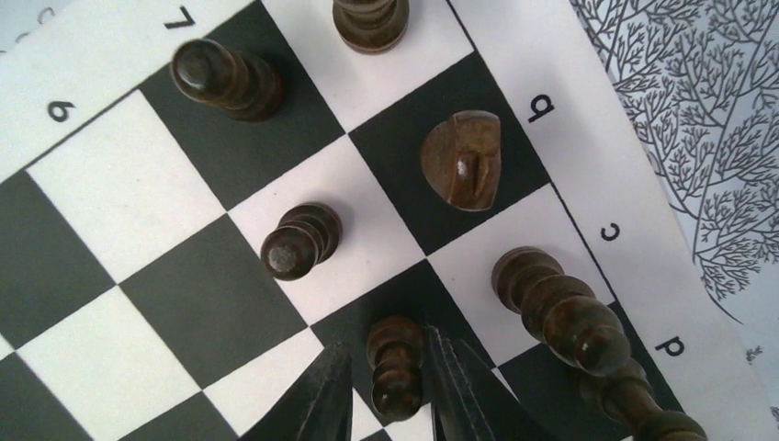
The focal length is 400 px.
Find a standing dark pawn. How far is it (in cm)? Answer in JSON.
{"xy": [397, 367], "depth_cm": 8.6}
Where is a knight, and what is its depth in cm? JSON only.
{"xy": [462, 159], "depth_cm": 6.2}
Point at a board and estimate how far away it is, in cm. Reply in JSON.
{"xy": [119, 184], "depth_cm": 10.0}
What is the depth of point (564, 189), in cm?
9.9
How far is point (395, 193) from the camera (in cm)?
9.9
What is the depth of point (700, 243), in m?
0.102
